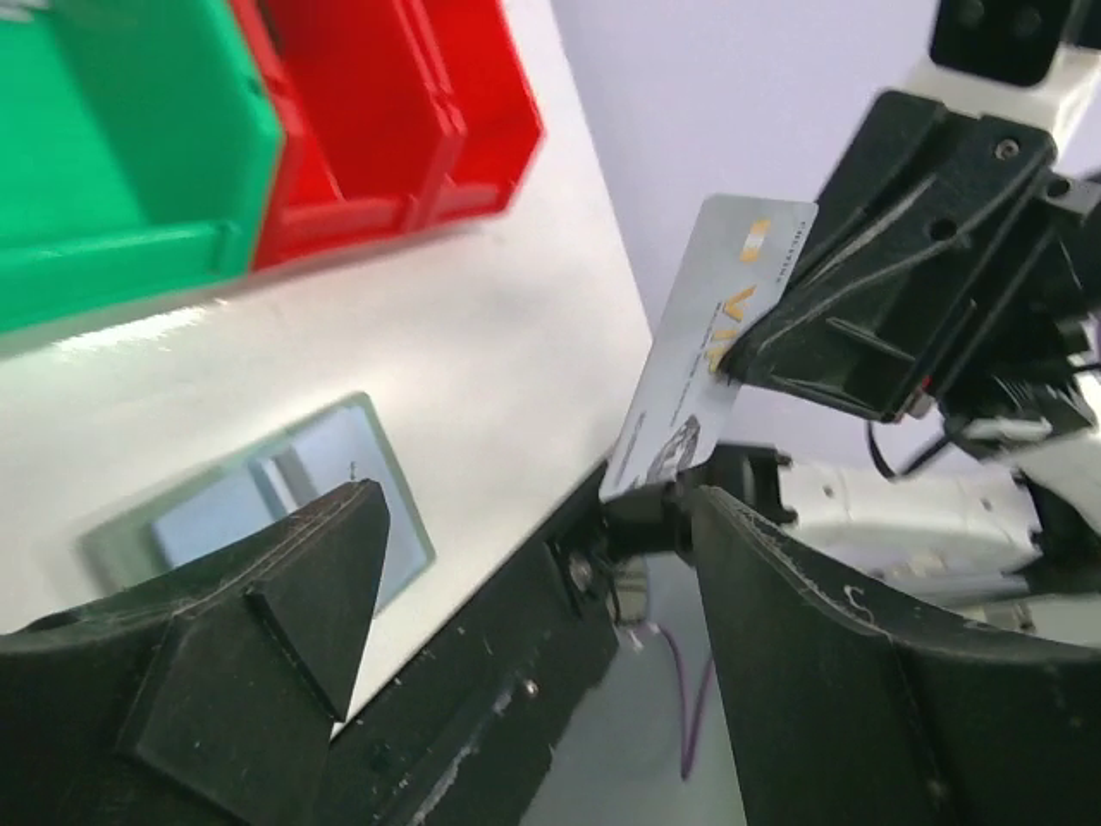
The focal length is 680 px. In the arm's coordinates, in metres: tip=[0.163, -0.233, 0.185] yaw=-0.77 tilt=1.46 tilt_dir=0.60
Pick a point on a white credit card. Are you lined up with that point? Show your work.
White credit card: pixel (747, 241)
Spot straight below the gripper: (99, 575)
Error right in the image ~ 0.016 m
Error up in the image ~ 0.063 m
Image right, in the arm's axes = (cos(yaw), sin(yaw)) = (cos(-0.77), sin(-0.77)) = (0.718, -0.696)
Image up, in the arm's axes = (-sin(yaw), cos(yaw)) = (0.696, 0.718)
Move = error right * image right + error up * image up = 0.016 * (0.718, -0.696) + 0.063 * (0.696, 0.718) = (0.055, 0.034) m
Target = tip + move = (0.163, -0.233) + (0.055, 0.034) = (0.218, -0.199) m
Length of the move = sqrt(0.055**2 + 0.034**2) = 0.065 m
Lined up (within 0.02 m)? 0.065 >= 0.02, so no
